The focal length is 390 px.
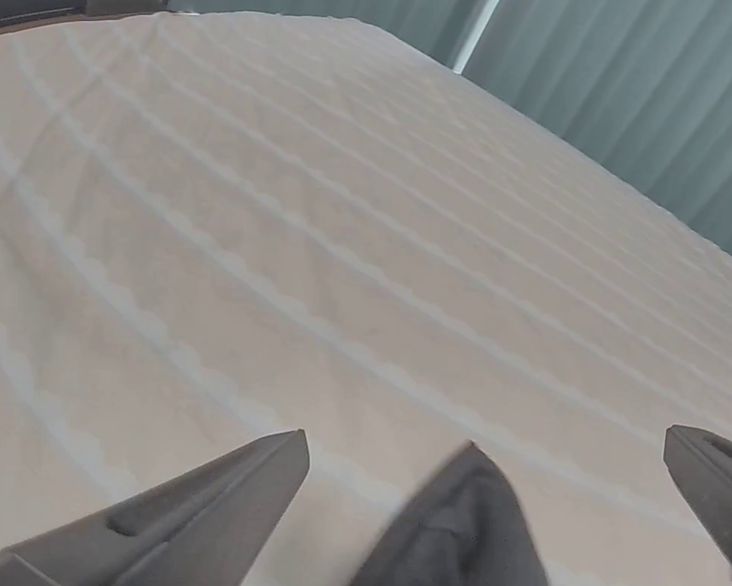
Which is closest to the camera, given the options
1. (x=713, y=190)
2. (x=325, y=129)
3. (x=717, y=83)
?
(x=325, y=129)

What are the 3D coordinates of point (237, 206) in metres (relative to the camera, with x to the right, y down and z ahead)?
(-0.111, -0.070, 0.333)

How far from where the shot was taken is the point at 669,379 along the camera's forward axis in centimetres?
35.6

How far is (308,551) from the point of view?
0.604 ft

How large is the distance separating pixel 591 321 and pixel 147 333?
408 millimetres

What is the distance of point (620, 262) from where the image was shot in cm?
51.9

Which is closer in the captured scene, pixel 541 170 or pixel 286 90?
pixel 286 90

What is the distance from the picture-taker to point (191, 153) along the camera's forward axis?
0.358 m

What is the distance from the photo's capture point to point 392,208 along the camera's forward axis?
405 mm

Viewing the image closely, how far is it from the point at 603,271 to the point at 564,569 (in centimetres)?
40.7

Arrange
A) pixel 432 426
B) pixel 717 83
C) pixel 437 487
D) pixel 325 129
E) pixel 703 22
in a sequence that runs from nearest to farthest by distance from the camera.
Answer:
pixel 437 487 < pixel 432 426 < pixel 325 129 < pixel 703 22 < pixel 717 83

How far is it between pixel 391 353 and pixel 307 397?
0.071 m

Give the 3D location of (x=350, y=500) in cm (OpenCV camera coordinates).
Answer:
(-1.3, 11.3, 20.7)

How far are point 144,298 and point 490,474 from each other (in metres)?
0.243

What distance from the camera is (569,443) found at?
266 millimetres

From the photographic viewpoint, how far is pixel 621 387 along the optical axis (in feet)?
1.062

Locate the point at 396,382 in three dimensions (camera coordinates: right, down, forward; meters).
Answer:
(0.019, 0.061, 0.268)

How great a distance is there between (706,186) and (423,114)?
3.853 ft

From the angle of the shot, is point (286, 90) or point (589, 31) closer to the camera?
point (286, 90)

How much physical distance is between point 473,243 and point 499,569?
12.39 inches

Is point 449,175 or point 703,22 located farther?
point 703,22

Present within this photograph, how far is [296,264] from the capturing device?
0.313 m

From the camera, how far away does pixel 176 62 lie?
46.2 cm
